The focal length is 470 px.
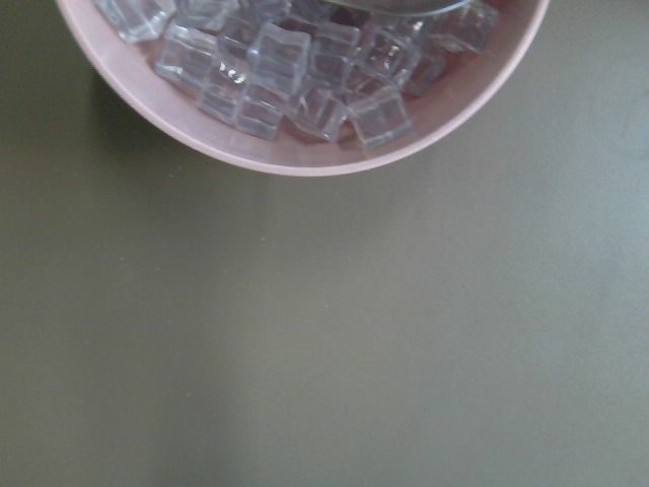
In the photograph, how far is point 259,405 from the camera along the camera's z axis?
300mm

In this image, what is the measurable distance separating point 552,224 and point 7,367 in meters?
0.350

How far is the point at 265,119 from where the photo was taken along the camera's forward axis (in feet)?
0.777

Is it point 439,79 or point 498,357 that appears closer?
point 439,79

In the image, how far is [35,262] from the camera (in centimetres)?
27.7

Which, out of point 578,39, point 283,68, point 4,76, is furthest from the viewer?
point 578,39

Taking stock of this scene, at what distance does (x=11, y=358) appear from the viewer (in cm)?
28.3

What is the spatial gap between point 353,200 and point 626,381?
0.226 meters

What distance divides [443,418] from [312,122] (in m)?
0.210

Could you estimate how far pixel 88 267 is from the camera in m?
0.280

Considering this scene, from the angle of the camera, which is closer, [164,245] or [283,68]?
[283,68]

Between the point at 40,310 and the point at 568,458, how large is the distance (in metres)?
0.358

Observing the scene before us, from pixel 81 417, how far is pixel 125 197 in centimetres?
14.0

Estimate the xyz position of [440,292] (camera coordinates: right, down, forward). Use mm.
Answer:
(73, 32, 300)

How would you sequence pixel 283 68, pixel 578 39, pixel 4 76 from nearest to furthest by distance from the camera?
pixel 283 68, pixel 4 76, pixel 578 39

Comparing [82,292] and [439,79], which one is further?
[82,292]

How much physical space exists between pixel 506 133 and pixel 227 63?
0.173m

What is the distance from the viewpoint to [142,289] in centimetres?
28.4

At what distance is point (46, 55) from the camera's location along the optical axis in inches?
10.35

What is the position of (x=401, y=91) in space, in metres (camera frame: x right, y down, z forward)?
(0.036, -0.072, 0.223)

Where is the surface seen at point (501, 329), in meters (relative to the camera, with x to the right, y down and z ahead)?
(0.115, 0.057, 0.307)

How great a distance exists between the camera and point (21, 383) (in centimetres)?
28.5

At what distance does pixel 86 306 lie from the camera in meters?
0.283
